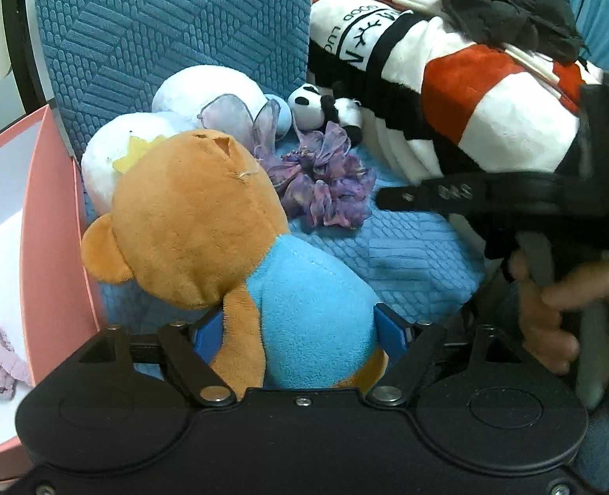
Give me the depth of the blue seat seen at column 402, row 257. I need it in cm. Return JSON.
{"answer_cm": 28.8}
From the blue seat seen at column 402, row 257, how far is pixel column 453, row 259, in cm? Return JSON.
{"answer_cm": 6.2}
How far back from the lens is pixel column 434, row 158, in cm? Return JSON.
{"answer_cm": 30.4}
Quick one: depth of pixel column 284, row 402, in cm? Return JSON.
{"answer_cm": 6.0}
Which one is closer up, pixel column 453, row 259 or pixel column 188, row 190? Return JSON.
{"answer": "pixel column 188, row 190"}
In this picture, how far from the camera is pixel column 431, row 55, in cm? Return JSON.
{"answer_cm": 27.7}
I need to know which of pixel column 318, row 348 and pixel column 492, row 342 is farther from the camera. Return JSON.
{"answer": "pixel column 318, row 348"}
